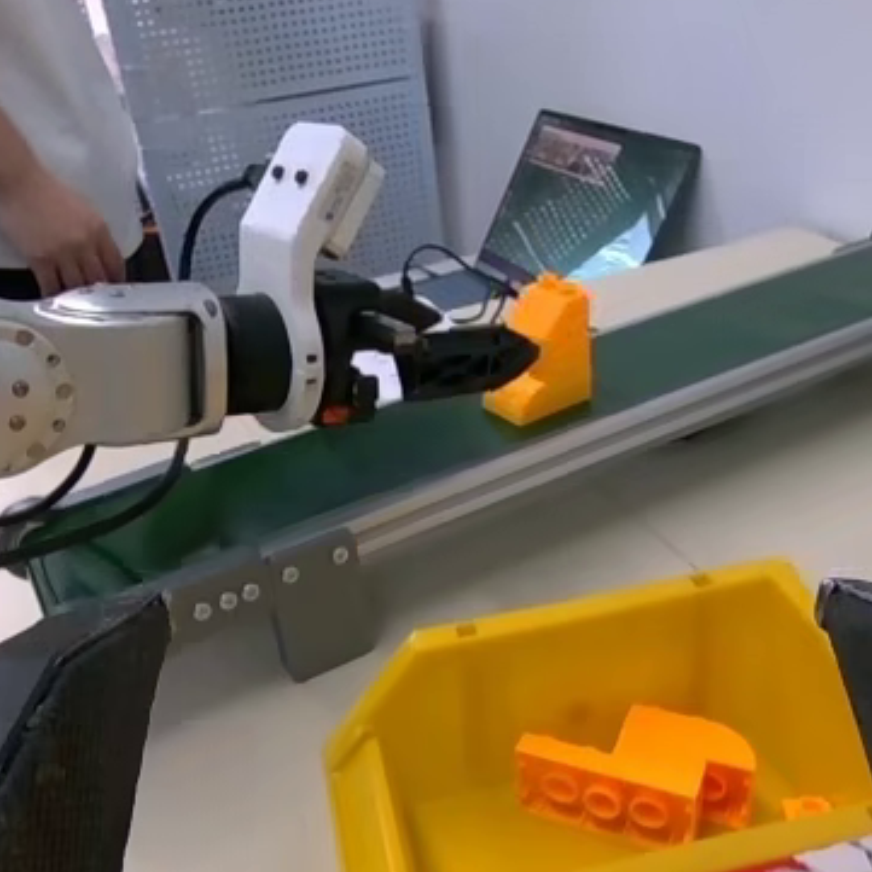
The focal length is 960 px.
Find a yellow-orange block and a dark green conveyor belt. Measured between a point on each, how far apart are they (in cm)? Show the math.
Yellow-orange block: at (549, 312), depth ~ 43.6 cm
Dark green conveyor belt: at (250, 496), depth ~ 40.7 cm
Gap in the image plane ~ 15.7 cm
Depth gap = 43.6 - 40.7 = 2.9 cm
Distance = sqrt(gap in the image plane**2 + depth gap**2) = sqrt(15.7**2 + 2.9**2) = 16.0 cm
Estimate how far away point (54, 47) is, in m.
0.907
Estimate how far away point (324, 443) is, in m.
0.441
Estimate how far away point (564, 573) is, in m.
0.465
